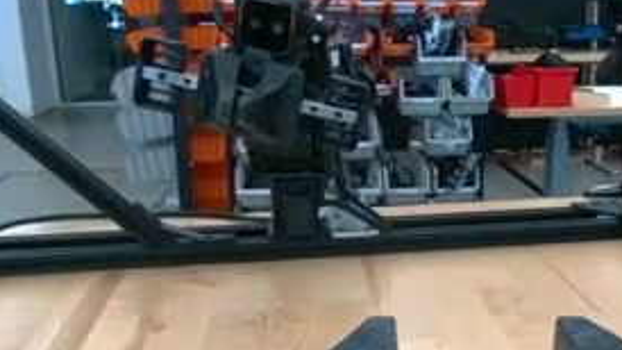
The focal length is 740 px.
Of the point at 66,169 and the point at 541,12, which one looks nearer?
the point at 66,169

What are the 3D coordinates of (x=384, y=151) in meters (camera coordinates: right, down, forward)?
(0.246, -0.075, 2.388)

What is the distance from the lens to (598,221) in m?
0.774

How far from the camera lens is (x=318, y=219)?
76.6cm

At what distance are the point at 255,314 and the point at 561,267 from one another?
0.303 meters

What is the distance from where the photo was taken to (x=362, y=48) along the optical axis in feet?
7.580

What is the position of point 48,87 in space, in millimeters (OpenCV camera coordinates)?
(-1869, -622, 5637)

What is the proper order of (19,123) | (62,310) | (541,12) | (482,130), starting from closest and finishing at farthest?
(62,310), (19,123), (482,130), (541,12)

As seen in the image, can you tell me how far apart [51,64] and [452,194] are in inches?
161.17

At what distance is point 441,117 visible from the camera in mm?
2269

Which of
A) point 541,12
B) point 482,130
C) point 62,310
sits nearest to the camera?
point 62,310

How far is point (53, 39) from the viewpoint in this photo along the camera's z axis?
221.89 inches

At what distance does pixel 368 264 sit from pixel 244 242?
129 mm

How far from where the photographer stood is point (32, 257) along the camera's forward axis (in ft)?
2.478

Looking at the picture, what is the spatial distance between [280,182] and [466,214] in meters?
0.225

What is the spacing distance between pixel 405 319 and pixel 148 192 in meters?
2.327

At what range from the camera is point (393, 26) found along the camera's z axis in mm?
2281

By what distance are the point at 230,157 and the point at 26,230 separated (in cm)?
181.3

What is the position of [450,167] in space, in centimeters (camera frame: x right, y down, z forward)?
(46.0, -2.5, 237.2)

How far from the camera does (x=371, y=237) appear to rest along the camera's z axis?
2.498 feet

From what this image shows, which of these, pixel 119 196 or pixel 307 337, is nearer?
pixel 307 337

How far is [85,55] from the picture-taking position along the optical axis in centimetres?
564.0

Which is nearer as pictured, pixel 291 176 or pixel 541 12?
pixel 291 176
